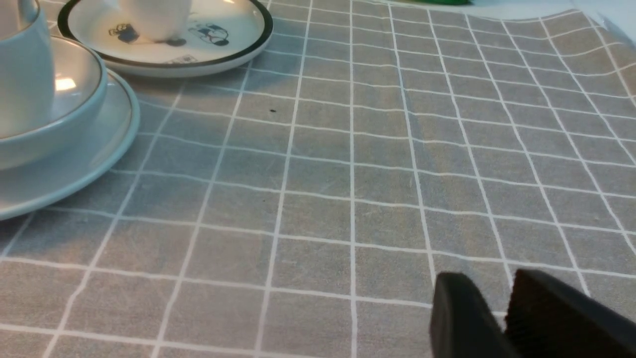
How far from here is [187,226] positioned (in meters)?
0.276

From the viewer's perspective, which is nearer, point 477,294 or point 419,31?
point 477,294

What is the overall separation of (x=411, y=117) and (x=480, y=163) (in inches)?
2.87

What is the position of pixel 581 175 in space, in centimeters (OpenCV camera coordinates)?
(20.2, -1.0, 36.0)

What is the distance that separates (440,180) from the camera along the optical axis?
335 millimetres

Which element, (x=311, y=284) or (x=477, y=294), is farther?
(x=311, y=284)

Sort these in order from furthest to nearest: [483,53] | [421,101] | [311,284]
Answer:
[483,53]
[421,101]
[311,284]

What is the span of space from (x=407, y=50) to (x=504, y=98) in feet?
0.375

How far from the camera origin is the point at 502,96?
1.430 ft

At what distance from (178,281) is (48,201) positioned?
0.086 metres

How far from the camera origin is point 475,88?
441 mm

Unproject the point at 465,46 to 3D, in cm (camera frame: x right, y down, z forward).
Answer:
(15.6, -15.8, 50.6)

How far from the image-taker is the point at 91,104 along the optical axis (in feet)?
0.892

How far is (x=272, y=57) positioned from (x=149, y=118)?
0.144m

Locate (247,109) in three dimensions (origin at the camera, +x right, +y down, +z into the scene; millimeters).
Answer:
(-65, -64, 371)

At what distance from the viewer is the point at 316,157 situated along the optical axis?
33.8 cm

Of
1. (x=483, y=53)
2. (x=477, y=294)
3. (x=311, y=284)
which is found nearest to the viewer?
(x=477, y=294)

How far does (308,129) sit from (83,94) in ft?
0.534

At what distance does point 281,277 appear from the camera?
257 millimetres

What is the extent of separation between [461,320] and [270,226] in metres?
0.204

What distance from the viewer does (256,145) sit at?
1.112 ft

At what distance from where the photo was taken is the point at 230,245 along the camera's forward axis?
0.882 feet

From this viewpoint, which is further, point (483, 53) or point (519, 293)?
point (483, 53)
